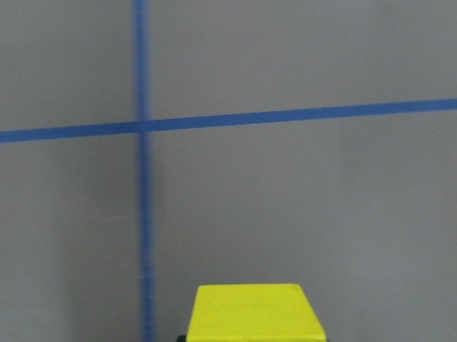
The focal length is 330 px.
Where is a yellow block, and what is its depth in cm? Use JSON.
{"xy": [258, 313], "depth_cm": 12.3}
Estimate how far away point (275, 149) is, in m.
0.289
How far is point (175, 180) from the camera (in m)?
0.290
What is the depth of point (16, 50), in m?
0.279
